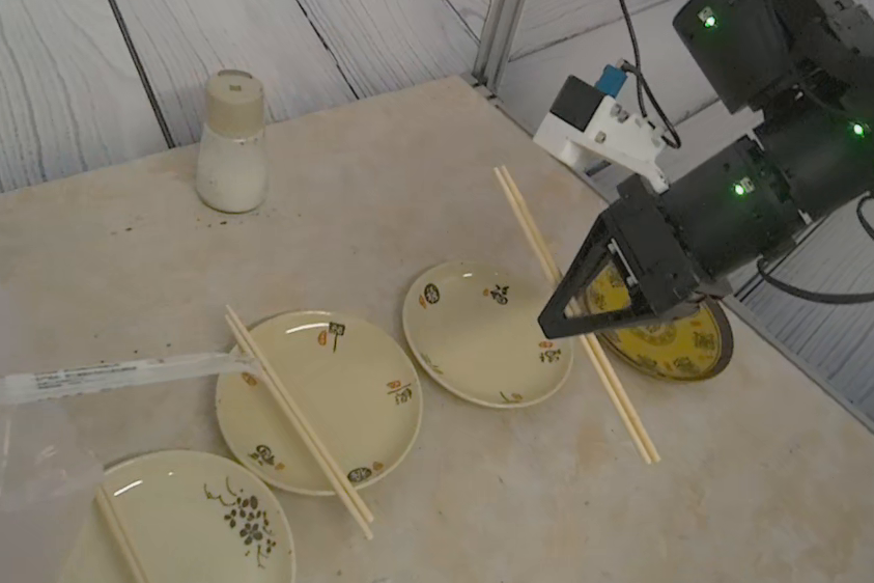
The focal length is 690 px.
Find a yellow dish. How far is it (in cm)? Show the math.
Location: (480, 345)
Edge pixels: (455, 262), (509, 407)
Apparent span = sqrt((509 - 455)^2 + (407 - 262)^2) = 155 px
True span: about 13.9 cm
Depth = focal length * true span / apparent span = 690 * 13.9 / 155 = 61.9 cm
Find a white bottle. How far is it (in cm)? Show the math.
Location: (231, 172)
Edge pixels: (231, 70), (231, 212)
Apparent span = 212 - 70 = 142 px
True span: about 11.9 cm
Depth = focal length * true span / apparent span = 690 * 11.9 / 142 = 57.8 cm
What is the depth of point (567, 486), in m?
0.524
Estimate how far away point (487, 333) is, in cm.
60.5
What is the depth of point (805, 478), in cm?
58.6
